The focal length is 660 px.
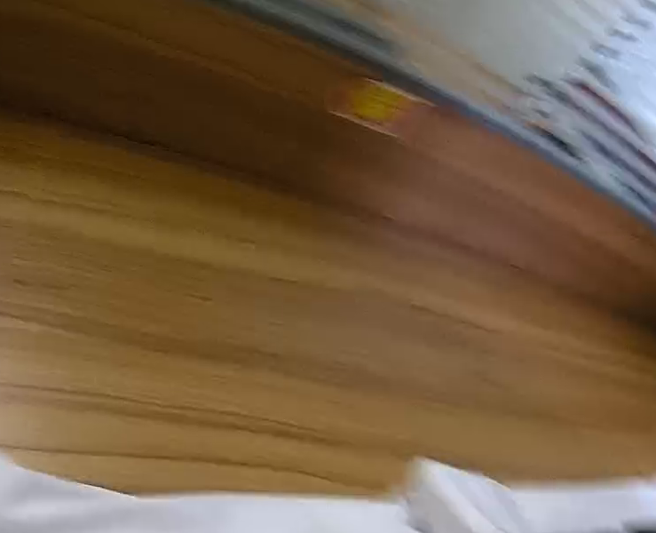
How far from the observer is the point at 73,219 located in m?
0.377

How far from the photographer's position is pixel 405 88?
469mm

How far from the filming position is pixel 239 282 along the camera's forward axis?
1.387ft

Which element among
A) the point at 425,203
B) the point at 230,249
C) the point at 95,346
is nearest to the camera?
the point at 95,346

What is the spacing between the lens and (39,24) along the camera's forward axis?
0.374 metres

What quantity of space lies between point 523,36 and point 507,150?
0.102 metres

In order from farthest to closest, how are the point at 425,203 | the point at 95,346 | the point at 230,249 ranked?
the point at 425,203
the point at 230,249
the point at 95,346

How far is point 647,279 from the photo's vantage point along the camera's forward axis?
0.725 meters

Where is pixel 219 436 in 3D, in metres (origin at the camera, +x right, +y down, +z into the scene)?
(-0.058, 0.090, 0.340)

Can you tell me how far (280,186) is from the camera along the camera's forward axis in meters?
0.512

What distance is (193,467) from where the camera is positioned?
319 mm

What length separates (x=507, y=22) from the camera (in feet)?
1.515

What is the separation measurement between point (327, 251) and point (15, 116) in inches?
9.66

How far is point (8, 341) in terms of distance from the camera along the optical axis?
30.2 centimetres

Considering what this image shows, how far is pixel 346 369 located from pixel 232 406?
97 millimetres

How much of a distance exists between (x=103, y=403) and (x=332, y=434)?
141mm

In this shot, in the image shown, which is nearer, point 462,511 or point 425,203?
point 462,511

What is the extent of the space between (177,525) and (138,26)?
304 millimetres

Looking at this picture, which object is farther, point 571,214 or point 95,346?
point 571,214

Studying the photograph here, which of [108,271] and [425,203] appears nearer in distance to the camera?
[108,271]

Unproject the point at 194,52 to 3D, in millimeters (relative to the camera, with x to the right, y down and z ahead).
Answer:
(-86, -146, 423)

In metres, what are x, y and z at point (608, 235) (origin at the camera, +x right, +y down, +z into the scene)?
(0.291, -0.040, 0.647)

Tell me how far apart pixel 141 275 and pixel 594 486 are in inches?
16.05
